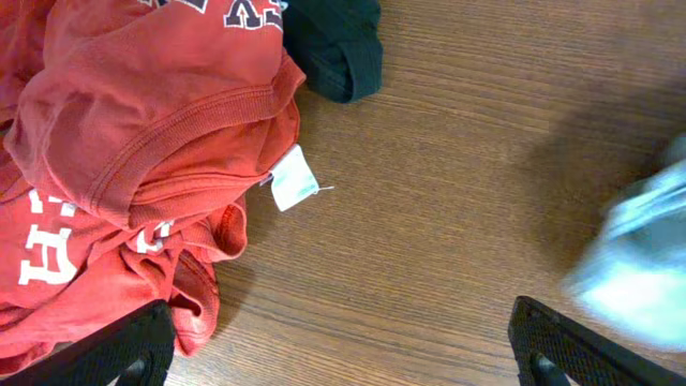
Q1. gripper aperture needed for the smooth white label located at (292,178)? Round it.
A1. 3 cm.

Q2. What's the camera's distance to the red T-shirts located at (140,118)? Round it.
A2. 19 cm.

